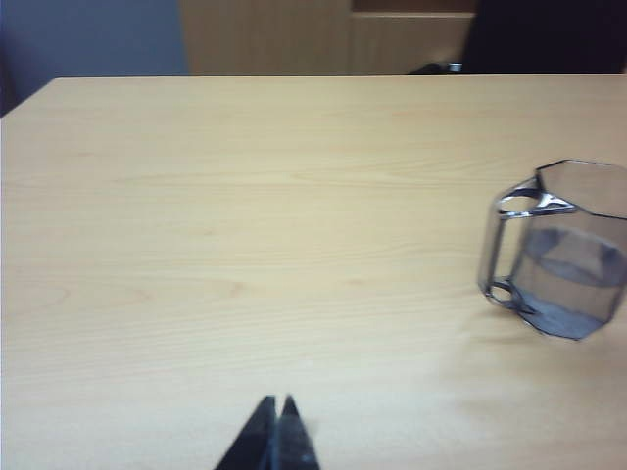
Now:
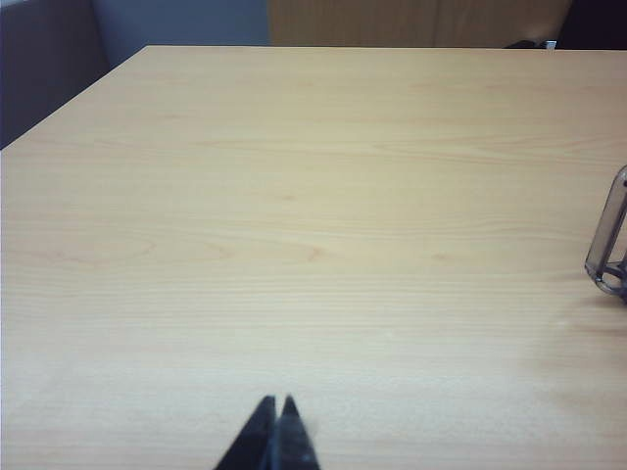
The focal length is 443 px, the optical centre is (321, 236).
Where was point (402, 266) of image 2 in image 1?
[320, 294]
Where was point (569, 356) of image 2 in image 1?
[469, 367]
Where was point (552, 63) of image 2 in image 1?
[452, 88]
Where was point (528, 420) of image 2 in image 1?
[434, 431]
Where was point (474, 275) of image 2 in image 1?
[386, 297]
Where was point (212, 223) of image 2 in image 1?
[130, 265]
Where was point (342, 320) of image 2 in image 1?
[264, 354]
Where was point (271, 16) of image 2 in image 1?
[189, 41]
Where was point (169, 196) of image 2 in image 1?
[84, 239]
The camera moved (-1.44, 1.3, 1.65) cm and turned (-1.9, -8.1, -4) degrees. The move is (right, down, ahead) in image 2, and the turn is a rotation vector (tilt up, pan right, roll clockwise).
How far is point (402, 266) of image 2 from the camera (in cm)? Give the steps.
Same point in image 1: (320, 294)
Lens distortion: small
With the camera's turn undone = (320, 294) rotated by (1.9, 8.1, 4) degrees = (379, 282)
Shift in x = 379 - 402 = -23 px
Pixels from centre = 379 - 321 = 58 px
Depth = (focal length * move right - pixels from centre * move ahead) / shift = (443 * (-1.44) - 58 * 1.65) / (-23) = (-637.92 - 95.7) / (-23) = -733.62 / (-23) = 31.9 cm
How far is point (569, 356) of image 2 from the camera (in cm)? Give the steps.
Same point in image 1: (469, 367)
Lens distortion: small
With the camera's turn undone = (469, 367) rotated by (1.9, 8.1, 4) degrees = (531, 371)
Shift in x = 531 - 569 = -38 px
Pixels from centre = 531 - 321 = 210 px
Depth = (focal length * move right - pixels from centre * move ahead) / shift = (443 * (-1.44) - 210 * 1.65) / (-38) = (-637.92 - 346.5) / (-38) = -984.42 / (-38) = 25.9 cm
